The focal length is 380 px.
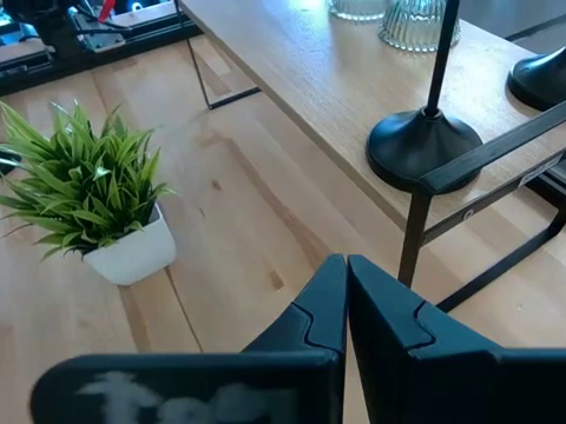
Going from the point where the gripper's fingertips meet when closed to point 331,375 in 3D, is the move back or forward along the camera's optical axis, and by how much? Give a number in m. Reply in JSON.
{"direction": "back", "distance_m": 0.074}

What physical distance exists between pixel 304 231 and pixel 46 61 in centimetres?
54.3

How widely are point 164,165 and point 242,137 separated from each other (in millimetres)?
99

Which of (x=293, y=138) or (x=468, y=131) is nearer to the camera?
(x=468, y=131)

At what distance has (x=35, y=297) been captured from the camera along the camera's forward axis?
1.202 ft

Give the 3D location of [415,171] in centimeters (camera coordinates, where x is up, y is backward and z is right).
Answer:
(2.2, -20.1, 7.2)

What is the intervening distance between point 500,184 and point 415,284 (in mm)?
147

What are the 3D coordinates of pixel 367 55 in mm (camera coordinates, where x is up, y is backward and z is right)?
(127, -305, 69)

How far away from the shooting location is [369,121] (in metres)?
0.250

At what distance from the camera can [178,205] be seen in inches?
16.60

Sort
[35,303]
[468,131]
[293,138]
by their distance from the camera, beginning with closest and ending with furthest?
[468,131]
[35,303]
[293,138]

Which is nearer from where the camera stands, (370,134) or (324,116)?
(370,134)

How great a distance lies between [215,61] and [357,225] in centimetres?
39.9

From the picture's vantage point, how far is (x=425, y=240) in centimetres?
19.7

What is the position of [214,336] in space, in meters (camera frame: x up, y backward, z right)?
(-0.102, -0.321, -0.056)

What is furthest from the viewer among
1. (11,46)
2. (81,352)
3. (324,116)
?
(11,46)

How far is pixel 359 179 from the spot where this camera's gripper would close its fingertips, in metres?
0.123

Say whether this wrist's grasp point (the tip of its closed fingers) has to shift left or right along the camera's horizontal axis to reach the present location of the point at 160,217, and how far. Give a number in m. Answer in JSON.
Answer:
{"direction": "left", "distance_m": 0.119}

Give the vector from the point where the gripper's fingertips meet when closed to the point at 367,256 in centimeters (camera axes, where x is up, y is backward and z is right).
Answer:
(-2.3, -24.4, 5.9)

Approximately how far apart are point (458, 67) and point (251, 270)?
0.243 meters

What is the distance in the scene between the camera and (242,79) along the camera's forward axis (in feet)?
1.903

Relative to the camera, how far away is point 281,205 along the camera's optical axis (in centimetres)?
40.5

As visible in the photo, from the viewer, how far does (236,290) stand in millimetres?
346

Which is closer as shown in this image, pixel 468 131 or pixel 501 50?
pixel 468 131

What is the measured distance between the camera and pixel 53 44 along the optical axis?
611mm

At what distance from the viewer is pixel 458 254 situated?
33.9cm

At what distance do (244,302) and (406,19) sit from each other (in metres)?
0.272
